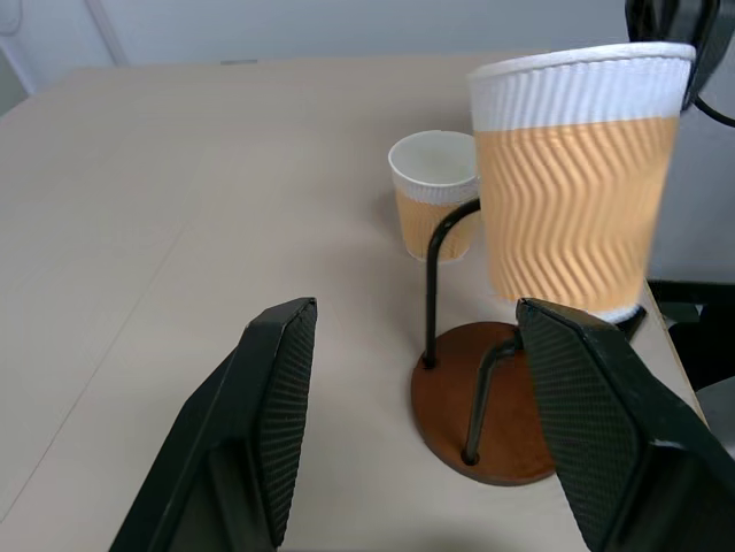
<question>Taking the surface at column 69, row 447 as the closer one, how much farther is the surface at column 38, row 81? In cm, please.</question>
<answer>Around 75.8 cm, I think.</answer>
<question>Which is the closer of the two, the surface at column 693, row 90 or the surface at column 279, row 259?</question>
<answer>That would be the surface at column 693, row 90.</answer>
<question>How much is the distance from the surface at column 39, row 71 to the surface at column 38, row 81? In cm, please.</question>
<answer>I get 2.9 cm.</answer>
